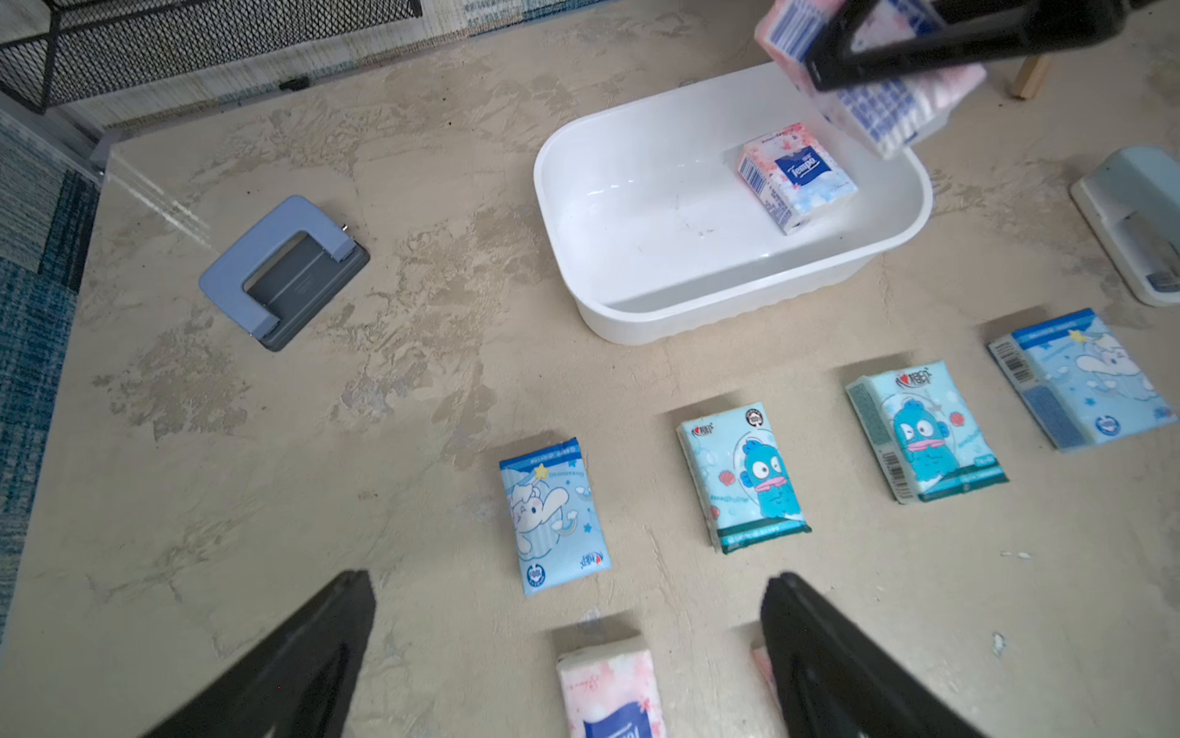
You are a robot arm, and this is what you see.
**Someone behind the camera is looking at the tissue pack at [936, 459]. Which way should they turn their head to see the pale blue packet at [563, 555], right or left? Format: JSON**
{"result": "left"}

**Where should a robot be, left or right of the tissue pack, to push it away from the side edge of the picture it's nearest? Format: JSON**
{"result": "right"}

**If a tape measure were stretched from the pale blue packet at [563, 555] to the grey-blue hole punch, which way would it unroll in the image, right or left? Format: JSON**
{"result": "left"}

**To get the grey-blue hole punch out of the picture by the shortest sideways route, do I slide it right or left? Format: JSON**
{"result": "left"}

